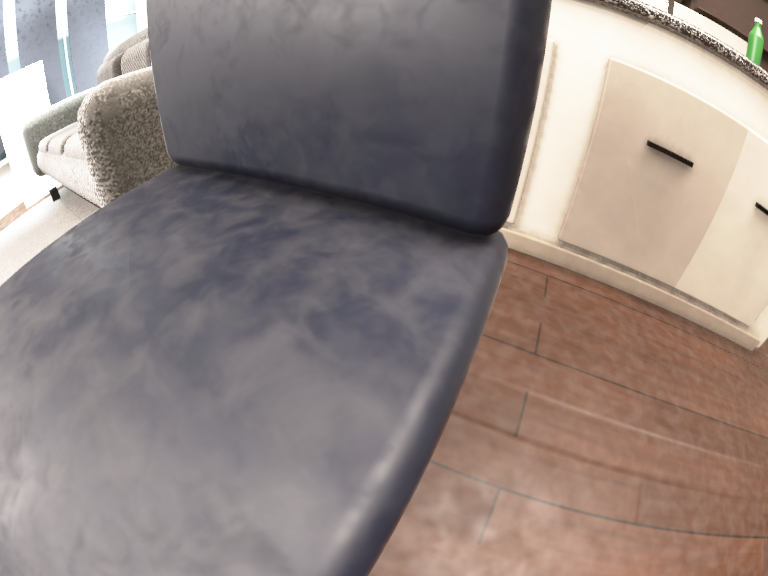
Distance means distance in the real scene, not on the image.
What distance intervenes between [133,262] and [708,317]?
1671mm

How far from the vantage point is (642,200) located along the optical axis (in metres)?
0.813

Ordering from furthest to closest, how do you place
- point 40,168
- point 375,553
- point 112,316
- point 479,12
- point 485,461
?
point 40,168, point 485,461, point 112,316, point 479,12, point 375,553

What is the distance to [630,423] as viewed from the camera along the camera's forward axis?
63.1 cm

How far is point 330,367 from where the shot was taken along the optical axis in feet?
0.573

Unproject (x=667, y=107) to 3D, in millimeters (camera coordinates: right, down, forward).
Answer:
(851, -542, 601)

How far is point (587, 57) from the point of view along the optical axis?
2.186 ft

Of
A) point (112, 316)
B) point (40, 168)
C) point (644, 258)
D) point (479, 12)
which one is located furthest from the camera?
point (40, 168)

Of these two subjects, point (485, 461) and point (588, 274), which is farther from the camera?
point (588, 274)

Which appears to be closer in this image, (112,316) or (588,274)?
(112,316)

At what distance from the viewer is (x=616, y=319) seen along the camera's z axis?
915 mm

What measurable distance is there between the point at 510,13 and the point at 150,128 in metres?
0.897

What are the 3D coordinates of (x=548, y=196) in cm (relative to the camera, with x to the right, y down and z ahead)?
(57.7, -32.1, 101.0)

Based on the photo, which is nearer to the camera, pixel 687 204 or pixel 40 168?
pixel 687 204

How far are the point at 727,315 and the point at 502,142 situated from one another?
1497mm

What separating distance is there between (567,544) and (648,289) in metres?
0.971

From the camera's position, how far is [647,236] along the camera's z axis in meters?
0.866

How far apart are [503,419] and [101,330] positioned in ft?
2.434

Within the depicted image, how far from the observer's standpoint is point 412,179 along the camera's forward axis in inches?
9.97

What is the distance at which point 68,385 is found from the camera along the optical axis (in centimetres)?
13.9

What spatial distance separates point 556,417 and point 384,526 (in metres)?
0.716

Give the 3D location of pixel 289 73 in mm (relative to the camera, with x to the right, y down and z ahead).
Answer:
(-84, -191, 237)

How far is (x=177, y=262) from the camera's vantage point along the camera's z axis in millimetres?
239
